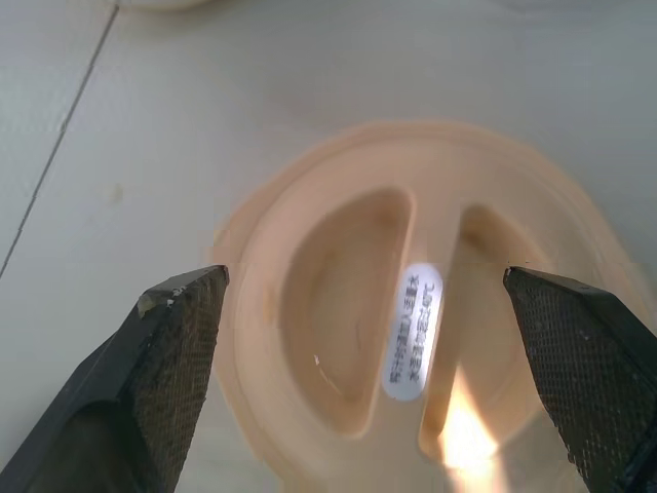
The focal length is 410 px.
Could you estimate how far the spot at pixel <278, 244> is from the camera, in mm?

131 mm

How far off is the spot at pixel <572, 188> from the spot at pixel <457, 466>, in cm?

9 cm

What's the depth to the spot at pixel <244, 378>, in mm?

127 mm

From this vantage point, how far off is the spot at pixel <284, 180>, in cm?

15 cm

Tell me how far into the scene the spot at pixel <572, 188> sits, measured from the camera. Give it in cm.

13 cm

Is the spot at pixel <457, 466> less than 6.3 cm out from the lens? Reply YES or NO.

NO

